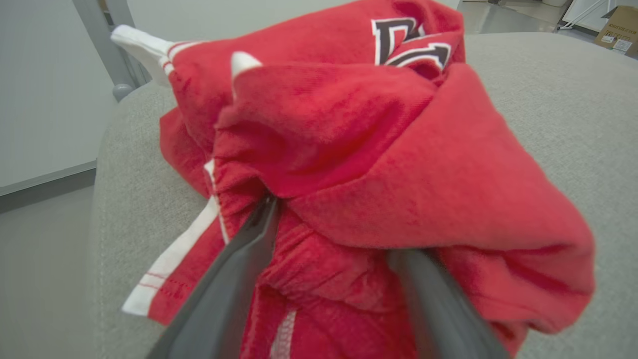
**Which object has the greater depth, the spot at [184, 31] or the spot at [63, 189]?**
The spot at [63, 189].

**From the camera, how far is the spot at [55, 92]? Say it as you would aloud.**
Forty-five centimetres.

**Could you check which is nearer to the camera, the spot at [71, 194] or the spot at [286, 30]?**
The spot at [286, 30].

**The spot at [104, 58] vs the spot at [562, 147]: is the first one nearer the camera? Return a boolean.**
False

**Roughly how far is the spot at [55, 92] from the spot at [184, 31] in the actual scene? Say it as you would aloud.**
Twenty-eight centimetres.

